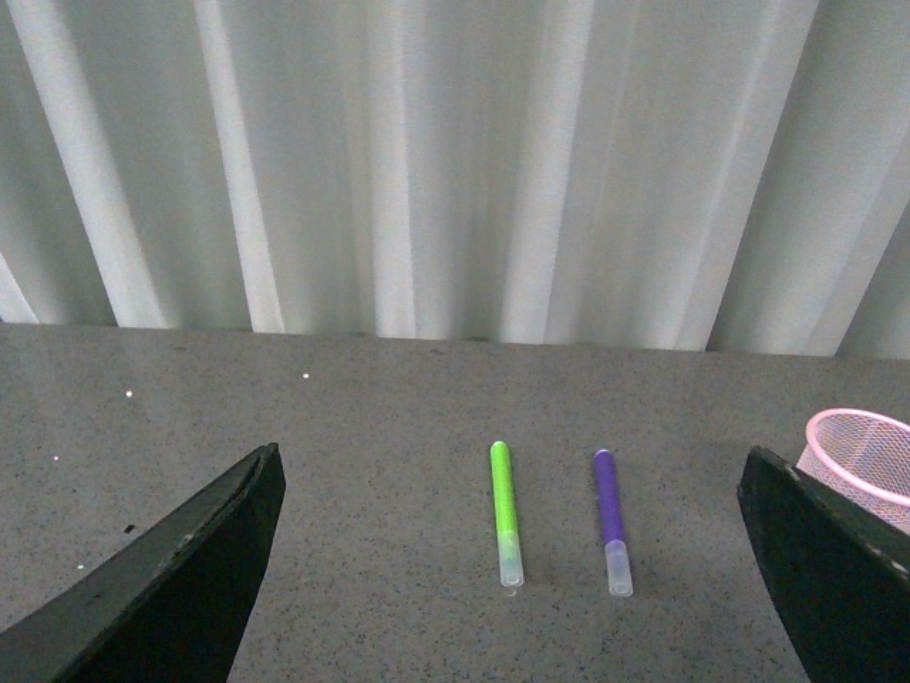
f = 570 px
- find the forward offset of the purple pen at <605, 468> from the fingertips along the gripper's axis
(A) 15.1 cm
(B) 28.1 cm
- (B) 28.1 cm
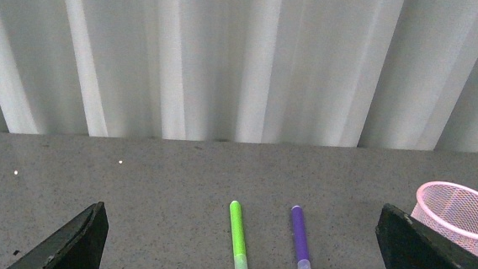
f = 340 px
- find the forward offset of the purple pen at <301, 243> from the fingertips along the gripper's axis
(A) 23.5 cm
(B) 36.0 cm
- (A) 23.5 cm
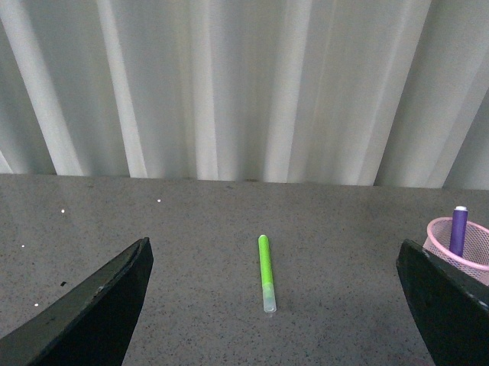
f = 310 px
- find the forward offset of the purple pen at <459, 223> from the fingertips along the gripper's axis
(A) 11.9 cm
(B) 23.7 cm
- (B) 23.7 cm
